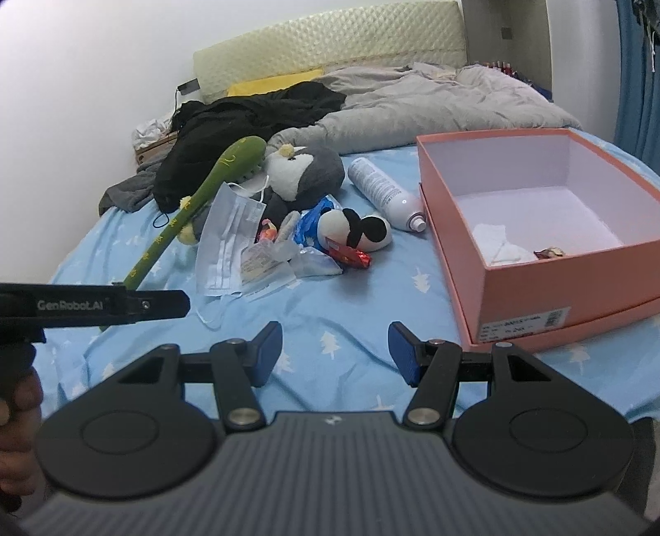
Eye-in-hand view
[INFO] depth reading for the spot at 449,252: 32.0 cm
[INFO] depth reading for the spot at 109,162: 142.5 cm
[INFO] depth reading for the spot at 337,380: 27.9 cm
